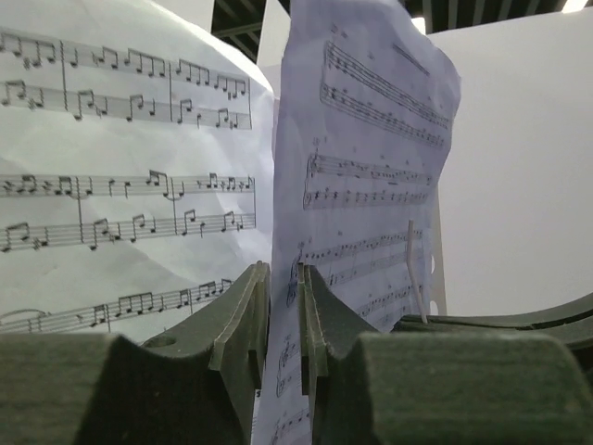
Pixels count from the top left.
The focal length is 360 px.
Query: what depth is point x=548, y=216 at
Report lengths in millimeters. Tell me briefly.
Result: The estimated depth of point x=548, y=216 from the camera is 467 mm.
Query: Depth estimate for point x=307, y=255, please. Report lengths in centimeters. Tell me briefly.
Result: The camera sees point x=307, y=255 at a depth of 14.8 cm.
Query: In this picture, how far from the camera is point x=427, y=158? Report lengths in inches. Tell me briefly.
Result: The distance between the lens and point x=427, y=158 is 8.8 in.
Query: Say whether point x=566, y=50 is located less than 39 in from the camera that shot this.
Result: yes
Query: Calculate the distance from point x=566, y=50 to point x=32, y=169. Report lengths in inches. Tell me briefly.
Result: The vector from point x=566, y=50 to point x=32, y=169 has a length of 24.8 in.
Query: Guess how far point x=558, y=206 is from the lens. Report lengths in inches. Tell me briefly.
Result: The distance from the camera to point x=558, y=206 is 18.3 in.
